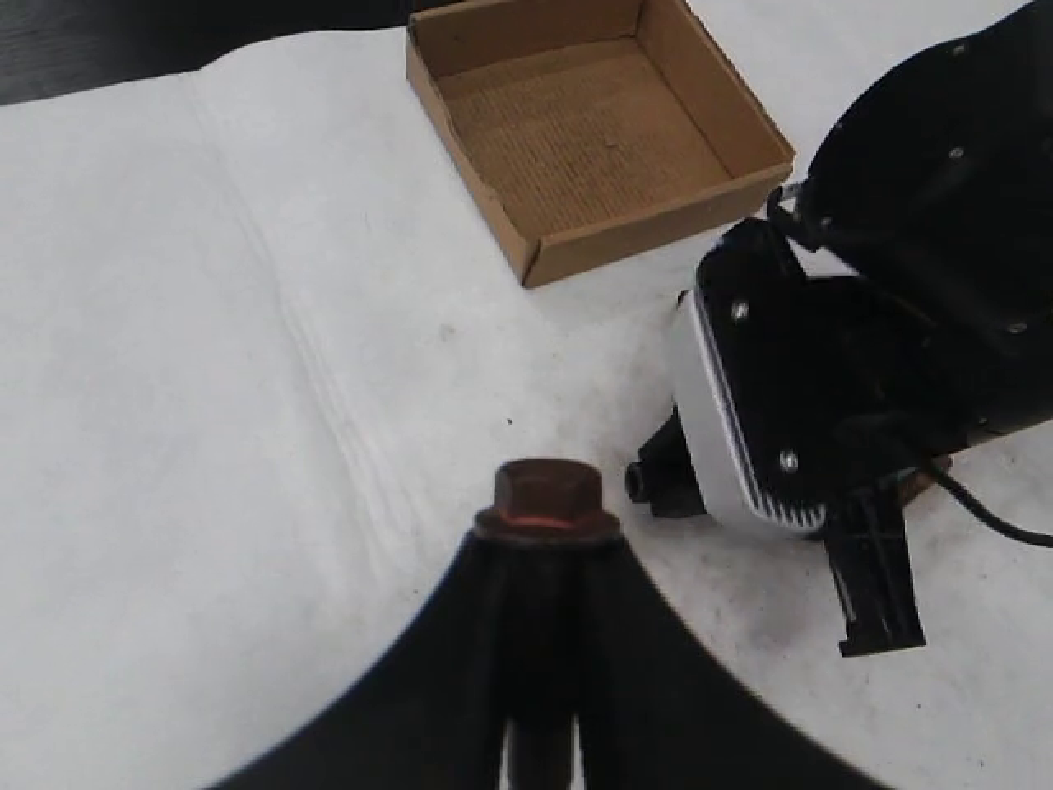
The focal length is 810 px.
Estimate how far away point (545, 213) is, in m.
0.428
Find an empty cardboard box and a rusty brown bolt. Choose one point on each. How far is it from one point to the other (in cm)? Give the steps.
Empty cardboard box: at (593, 124), depth ≈ 46.4 cm
Rusty brown bolt: at (535, 499), depth ≈ 10.8 cm
Gap in the image plane ≈ 15.7 cm
Depth gap = 46.4 - 10.8 = 35.6 cm
Straight-line distance = √(gap in the image plane² + depth gap²) = √(15.7² + 35.6²) = 38.9 cm
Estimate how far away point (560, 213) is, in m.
0.430
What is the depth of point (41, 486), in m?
0.320
